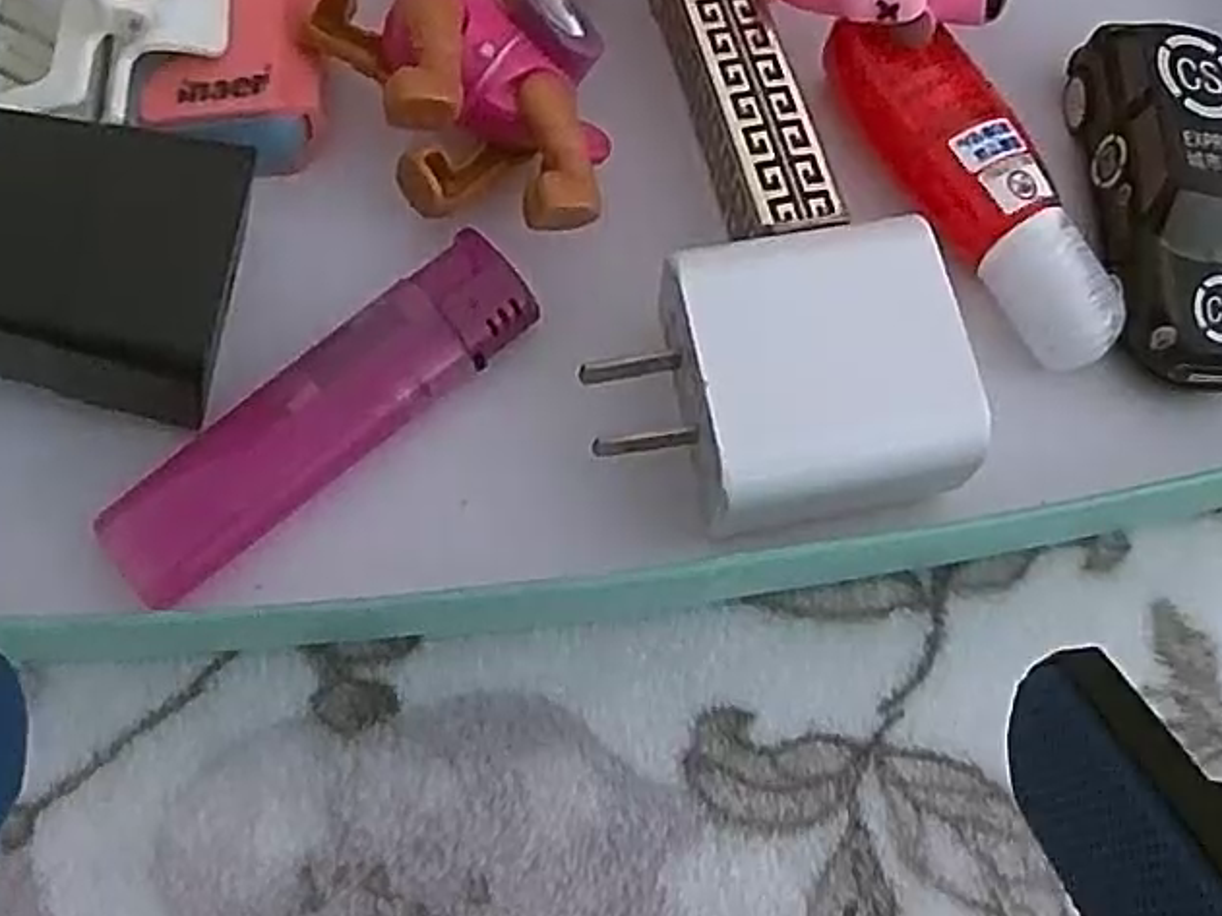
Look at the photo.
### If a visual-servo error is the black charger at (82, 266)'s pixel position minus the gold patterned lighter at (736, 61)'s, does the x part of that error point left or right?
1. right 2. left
2.

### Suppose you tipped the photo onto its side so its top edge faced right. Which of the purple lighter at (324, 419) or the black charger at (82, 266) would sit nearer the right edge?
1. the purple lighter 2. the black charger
2.

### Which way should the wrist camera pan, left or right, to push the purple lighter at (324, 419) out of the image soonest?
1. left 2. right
2.

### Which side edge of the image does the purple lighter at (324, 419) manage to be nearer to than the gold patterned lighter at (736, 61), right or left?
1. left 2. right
1.

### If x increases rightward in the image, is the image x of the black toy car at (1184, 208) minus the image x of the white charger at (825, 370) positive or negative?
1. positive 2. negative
1.

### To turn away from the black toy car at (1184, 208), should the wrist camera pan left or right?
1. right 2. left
2.

